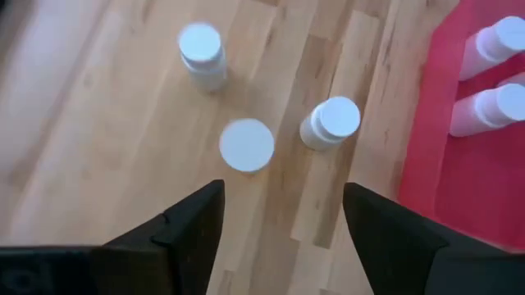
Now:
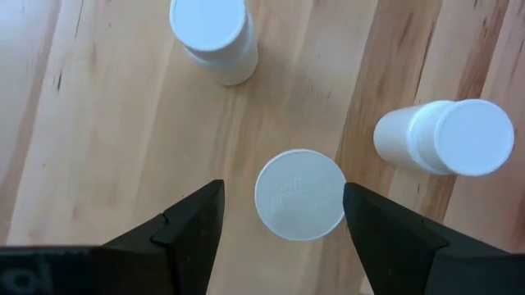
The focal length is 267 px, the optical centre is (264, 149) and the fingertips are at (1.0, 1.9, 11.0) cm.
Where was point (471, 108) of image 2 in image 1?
[337, 102]
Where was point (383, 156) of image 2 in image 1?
[305, 141]
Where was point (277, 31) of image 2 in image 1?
[240, 60]
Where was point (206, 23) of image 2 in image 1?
[199, 46]
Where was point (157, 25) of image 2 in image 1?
[162, 49]
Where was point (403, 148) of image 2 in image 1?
[311, 130]
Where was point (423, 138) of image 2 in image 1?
[317, 119]
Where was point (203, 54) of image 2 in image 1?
[194, 63]
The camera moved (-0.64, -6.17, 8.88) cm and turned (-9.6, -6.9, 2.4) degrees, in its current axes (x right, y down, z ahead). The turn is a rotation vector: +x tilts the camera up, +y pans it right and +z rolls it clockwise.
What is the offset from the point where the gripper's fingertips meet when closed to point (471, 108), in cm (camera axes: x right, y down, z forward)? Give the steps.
In image 1: (337, 102)
Lens distortion: small
Without the rotation = (337, 102) rotated by (9.6, 6.9, -2.4) degrees = (374, 47)
Parallax in x = 374 - 471 = -97 px
Pixels from centre = 374 - 264 = 110 px
Depth = (focal length * move right - pixels from centre * move ahead) / parallax = (267 * (-0.64) - 110 * 8.88) / (-97) = (-170.88 - 976.8) / (-97) = -1147.68 / (-97) = 11.8 cm
Right of the camera ≈ 9.3 cm
Down from the camera ≈ -1.9 cm
Offset = (right, down, depth) - fingertips = (9.3, -1.9, 11.8) - (1.0, 1.9, 11.0) = (8.3, -3.8, 0.8) cm
Between the fingers? no
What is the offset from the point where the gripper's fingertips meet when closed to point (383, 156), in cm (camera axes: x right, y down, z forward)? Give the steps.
In image 1: (305, 141)
Lens distortion: small
Without the rotation = (305, 141) rotated by (9.6, 6.9, -2.4) degrees = (339, 92)
Parallax in y = 92 - 156 = -64 px
Pixels from centre = 92 - 149 = -57 px
Depth = (focal length * move down - pixels from centre * move ahead) / parallax = (267 * (-6.17) - (-57) * 8.88) / (-64) = (-1647.39 - (-506.16)) / (-64) = -1141.23 / (-64) = 17.8 cm
Right of the camera = (x - centre x) * depth / focal length = (383 - 264) * 17.8 / 267 = 7.9 cm
Down from the camera = (y - centre y) * depth / focal length = (156 - 149) * 17.8 / 267 = 0.5 cm
Offset = (right, down, depth) - fingertips = (7.9, 0.5, 17.8) - (1.0, 1.9, 11.0) = (6.9, -1.4, 6.8) cm
Between the fingers? no
